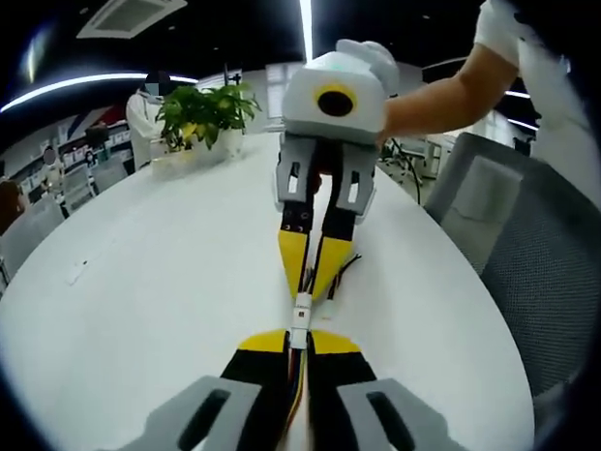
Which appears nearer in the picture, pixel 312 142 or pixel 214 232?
pixel 312 142

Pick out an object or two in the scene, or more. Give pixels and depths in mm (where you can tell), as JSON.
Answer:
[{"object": "white table", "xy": [139, 285], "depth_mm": 175}, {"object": "grey mesh chair", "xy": [536, 247]}, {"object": "potted plant", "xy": [197, 111], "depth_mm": 522}]

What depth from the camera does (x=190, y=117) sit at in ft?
1.693

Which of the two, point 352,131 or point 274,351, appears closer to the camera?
point 274,351

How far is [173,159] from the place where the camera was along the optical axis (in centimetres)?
57.4

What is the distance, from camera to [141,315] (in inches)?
5.55

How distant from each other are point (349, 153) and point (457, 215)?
10.05 inches

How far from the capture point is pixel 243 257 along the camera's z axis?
0.222 metres

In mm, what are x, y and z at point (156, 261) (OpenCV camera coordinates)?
(-187, 45, 215)

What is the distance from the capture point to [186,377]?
0.099 metres

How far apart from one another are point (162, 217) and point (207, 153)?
368mm

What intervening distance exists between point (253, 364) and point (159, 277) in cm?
19.2

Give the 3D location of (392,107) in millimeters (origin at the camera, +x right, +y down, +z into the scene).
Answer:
(121, -157, 219)

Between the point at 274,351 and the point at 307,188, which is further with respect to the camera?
the point at 307,188

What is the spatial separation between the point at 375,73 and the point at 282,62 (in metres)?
5.463

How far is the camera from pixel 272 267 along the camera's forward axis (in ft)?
0.686

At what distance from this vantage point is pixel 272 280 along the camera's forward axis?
7.56 inches

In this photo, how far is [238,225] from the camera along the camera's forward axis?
0.285 metres
